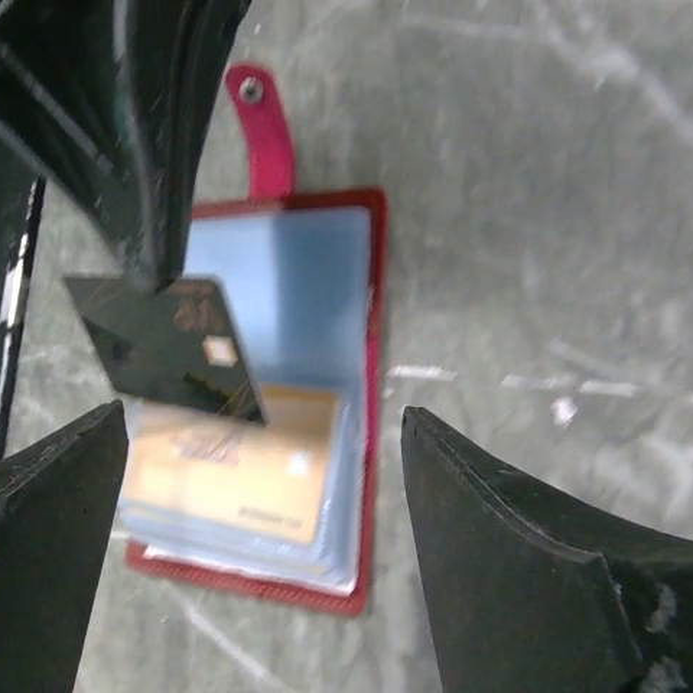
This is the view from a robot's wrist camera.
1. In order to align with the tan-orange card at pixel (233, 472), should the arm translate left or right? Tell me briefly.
Should be left.
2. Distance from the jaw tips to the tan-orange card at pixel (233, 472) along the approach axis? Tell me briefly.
0.032 meters.
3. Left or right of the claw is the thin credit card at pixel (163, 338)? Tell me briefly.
Going by the photo, left.
